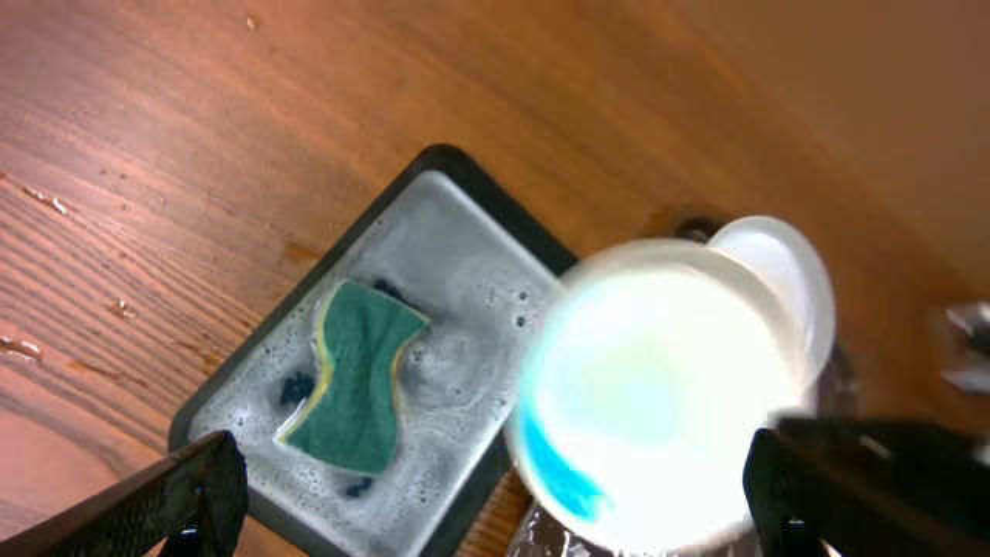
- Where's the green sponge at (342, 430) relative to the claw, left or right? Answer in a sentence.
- Compared with the jaws, the green sponge is off to the left.
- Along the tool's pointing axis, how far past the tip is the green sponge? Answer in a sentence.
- The approach depth from the fingertips to the green sponge is about 19 cm.
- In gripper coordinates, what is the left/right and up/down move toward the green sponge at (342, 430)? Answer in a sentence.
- The in-plane displacement from the gripper axis to the green sponge at (342, 430) amounts to 10 cm left and 17 cm down.
